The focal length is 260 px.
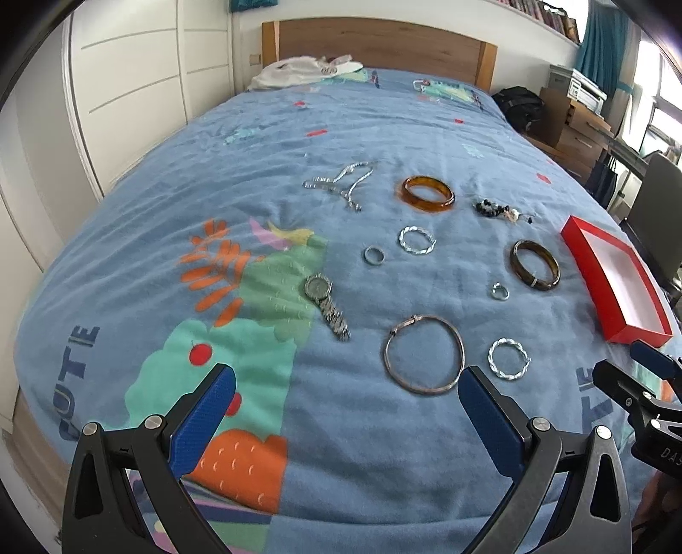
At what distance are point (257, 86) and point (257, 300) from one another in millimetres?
1362

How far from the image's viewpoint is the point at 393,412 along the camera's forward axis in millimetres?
167

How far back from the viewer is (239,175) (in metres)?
0.341

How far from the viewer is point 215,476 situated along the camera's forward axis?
0.407 feet

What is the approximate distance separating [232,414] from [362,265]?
0.172 metres

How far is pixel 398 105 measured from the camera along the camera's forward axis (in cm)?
73.2

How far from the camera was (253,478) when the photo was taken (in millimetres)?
129

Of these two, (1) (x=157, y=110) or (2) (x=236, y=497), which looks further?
(1) (x=157, y=110)

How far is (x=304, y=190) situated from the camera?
31.7cm

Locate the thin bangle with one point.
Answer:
(424, 360)

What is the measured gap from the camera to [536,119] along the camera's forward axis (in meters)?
1.113

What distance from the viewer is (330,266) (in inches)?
9.63

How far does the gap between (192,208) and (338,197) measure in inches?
7.69

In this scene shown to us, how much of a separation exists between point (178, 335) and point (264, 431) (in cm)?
11.6

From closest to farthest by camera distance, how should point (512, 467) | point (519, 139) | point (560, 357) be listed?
1. point (512, 467)
2. point (560, 357)
3. point (519, 139)

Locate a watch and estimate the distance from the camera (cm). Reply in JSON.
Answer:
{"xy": [326, 305], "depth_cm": 22.2}

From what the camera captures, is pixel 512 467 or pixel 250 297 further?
pixel 250 297

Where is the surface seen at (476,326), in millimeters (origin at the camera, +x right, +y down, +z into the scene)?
(115, 32, 211)

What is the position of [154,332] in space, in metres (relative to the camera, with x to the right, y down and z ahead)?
(-0.179, 0.039, 0.196)
